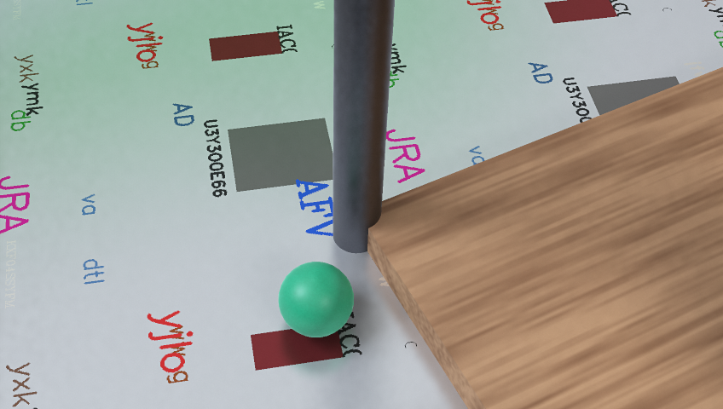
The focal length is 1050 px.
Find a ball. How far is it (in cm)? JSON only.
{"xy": [315, 299], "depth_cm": 39.6}
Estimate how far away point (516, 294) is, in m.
0.413
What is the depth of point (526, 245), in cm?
42.8
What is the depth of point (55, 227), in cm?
44.7
